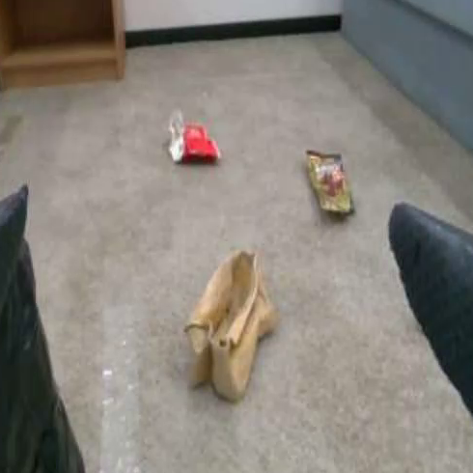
- the tan paper bag at (231, 323) span across: 98 millimetres.
- closest between the tan paper bag at (231, 323) and the red packet at (193, 145): The tan paper bag.
- the gold wrapper at (330, 182) distance from viewpoint: 955 millimetres.
- the gold wrapper at (330, 182) to the tan paper bag at (231, 323) straight line: 435 millimetres.
